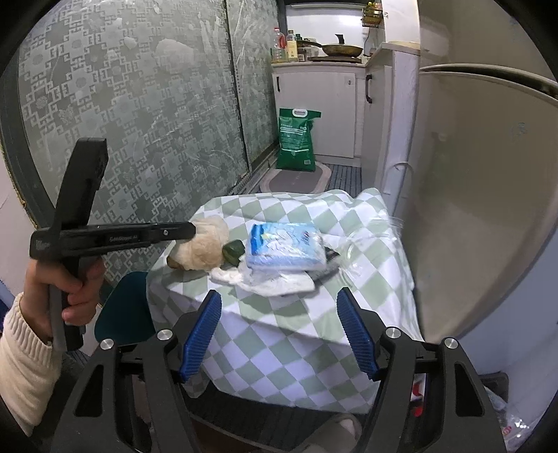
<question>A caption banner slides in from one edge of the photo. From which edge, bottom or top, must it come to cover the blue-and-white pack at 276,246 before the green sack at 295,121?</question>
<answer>bottom</answer>
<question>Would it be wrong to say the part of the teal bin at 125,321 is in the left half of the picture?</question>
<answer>no</answer>
